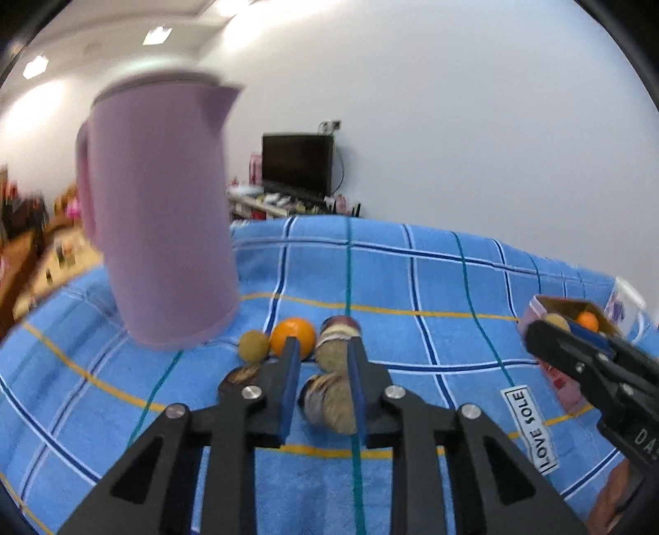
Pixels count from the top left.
Is the gap between the camera and the loose orange at (294, 326) smaller than 0.1 m? Answer: no
Distance of the loose orange at (294, 326) relative to the spot at pixel (293, 260) (meters)? Roughly is fine. Answer: 0.12 m
how far the spot at pixel (499, 110) from the spot at pixel (271, 193)
I need it in meters. Roughly is fine. Answer: 1.77 m
Depth to the spot at pixel (356, 90), please. I need it in meters. Roughly is fine. Answer: 1.31 m
In this image, which is closer: the spot at pixel (271, 193) or the spot at pixel (499, 110)? Answer: the spot at pixel (499, 110)
What's the range from the camera to the spot at pixel (293, 260) (meters)? Roughly is fine. Answer: 0.30 m
what depth is the spot at pixel (481, 100) at
I need it in meters. Roughly is fine. Answer: 0.84 m
